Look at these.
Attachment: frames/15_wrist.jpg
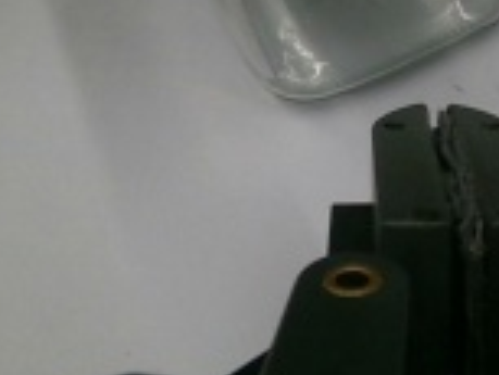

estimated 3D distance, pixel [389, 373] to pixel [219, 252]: 10.6 centimetres
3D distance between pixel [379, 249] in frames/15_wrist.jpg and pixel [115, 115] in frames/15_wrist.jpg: 12.0 centimetres
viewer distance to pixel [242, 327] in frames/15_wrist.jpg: 15.6 centimetres
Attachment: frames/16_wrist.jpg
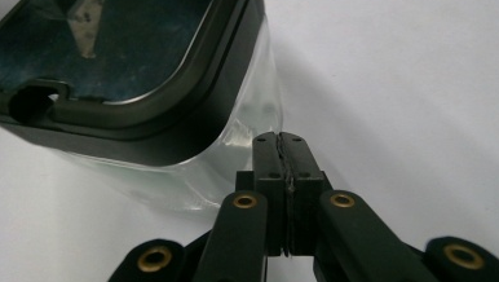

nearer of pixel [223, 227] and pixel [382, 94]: Pixel [223, 227]
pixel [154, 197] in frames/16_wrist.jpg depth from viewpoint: 13.7 centimetres
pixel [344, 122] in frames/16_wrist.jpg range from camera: 14.4 centimetres
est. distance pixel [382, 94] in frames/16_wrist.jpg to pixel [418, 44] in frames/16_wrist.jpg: 4.4 centimetres
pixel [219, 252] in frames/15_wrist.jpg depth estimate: 16.4 centimetres
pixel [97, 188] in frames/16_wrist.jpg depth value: 15.0 centimetres
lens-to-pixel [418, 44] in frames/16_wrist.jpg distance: 16.1 centimetres
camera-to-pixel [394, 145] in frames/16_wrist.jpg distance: 13.3 centimetres
